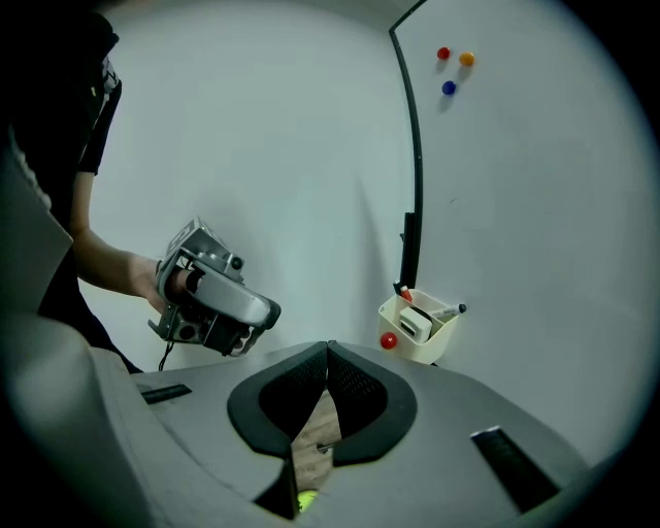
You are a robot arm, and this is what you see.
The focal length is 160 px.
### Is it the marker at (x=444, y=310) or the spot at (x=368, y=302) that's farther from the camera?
the spot at (x=368, y=302)

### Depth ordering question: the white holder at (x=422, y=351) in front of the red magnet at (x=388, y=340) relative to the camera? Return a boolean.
true

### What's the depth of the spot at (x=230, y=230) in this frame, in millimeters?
roughly 547 mm

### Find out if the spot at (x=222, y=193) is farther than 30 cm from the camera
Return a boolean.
true

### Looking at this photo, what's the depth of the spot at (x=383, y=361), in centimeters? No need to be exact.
roughly 8 cm

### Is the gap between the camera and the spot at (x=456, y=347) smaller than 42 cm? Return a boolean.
true

